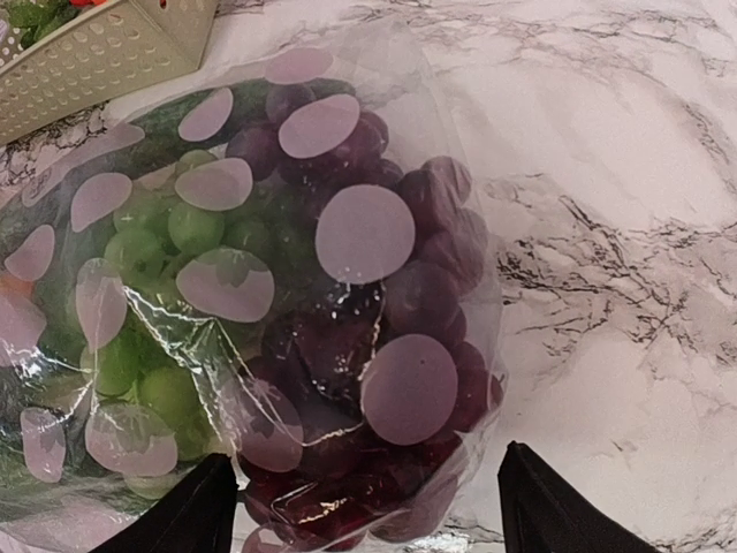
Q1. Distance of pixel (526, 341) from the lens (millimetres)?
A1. 155mm

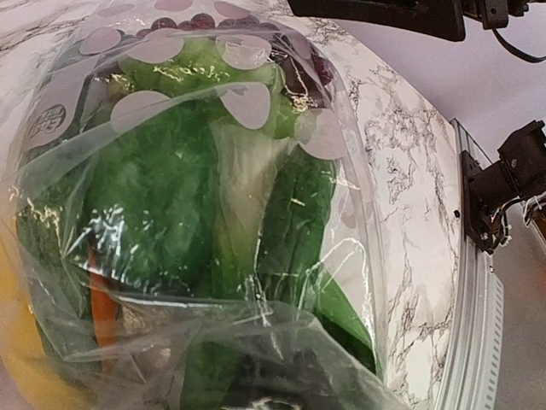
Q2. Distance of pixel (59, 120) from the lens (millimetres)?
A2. 80mm

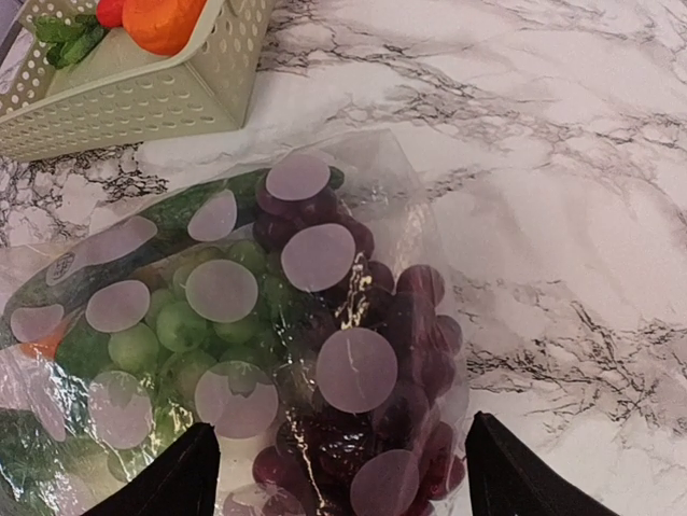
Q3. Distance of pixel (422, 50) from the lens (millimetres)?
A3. 218mm

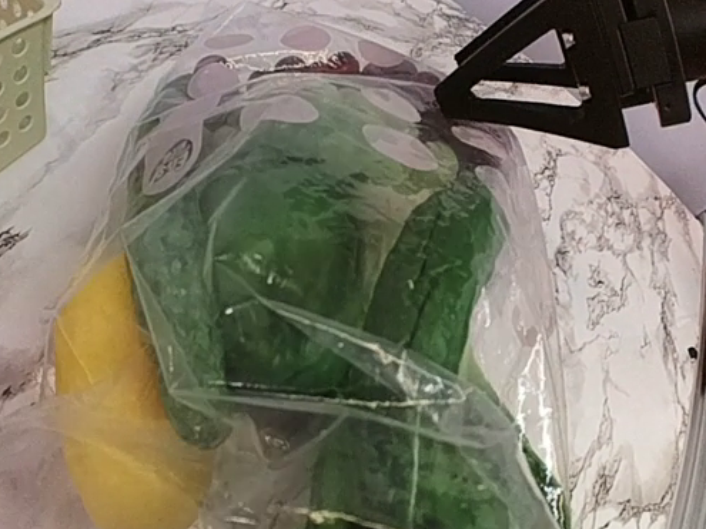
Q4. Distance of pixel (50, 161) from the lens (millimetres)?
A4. 221mm

